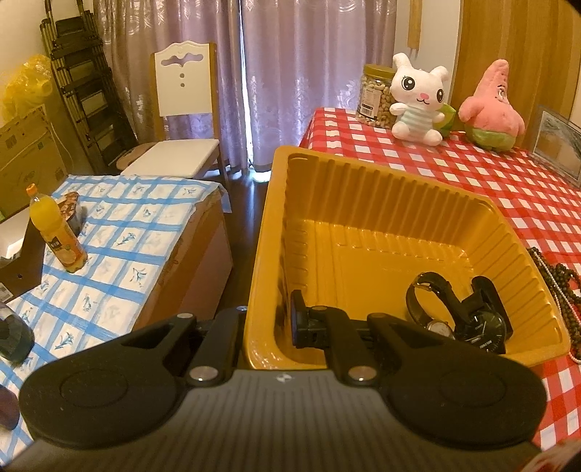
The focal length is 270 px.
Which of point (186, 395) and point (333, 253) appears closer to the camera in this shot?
point (186, 395)

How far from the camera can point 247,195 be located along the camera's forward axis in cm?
164.3

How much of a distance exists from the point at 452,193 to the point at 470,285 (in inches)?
3.97

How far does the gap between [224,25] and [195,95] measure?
0.467 metres

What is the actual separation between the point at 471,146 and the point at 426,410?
2.355ft

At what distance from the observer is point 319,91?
1.397 m

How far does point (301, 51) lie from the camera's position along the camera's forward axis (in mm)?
1236

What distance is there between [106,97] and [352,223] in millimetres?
2072

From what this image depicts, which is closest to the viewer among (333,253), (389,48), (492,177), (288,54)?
(333,253)

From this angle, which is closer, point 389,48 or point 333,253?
point 333,253

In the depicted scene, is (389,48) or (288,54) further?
(288,54)

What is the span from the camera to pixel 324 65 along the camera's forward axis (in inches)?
51.43

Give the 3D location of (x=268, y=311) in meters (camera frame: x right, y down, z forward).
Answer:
(-0.006, 0.035, 0.112)

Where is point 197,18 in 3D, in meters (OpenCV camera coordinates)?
(-0.492, -1.208, 1.140)

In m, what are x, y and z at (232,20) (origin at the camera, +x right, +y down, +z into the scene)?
(-0.275, -1.131, 1.125)

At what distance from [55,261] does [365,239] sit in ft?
2.911

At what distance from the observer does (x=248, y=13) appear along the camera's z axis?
1.119 m

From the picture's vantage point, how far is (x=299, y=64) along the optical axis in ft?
4.232

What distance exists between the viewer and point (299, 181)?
0.244 meters

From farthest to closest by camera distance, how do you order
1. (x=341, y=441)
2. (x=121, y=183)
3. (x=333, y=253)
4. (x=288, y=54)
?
(x=288, y=54)
(x=121, y=183)
(x=333, y=253)
(x=341, y=441)

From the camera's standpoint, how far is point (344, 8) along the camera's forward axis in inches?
40.79

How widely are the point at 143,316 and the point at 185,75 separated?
1167mm

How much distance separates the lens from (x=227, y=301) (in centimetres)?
109.9
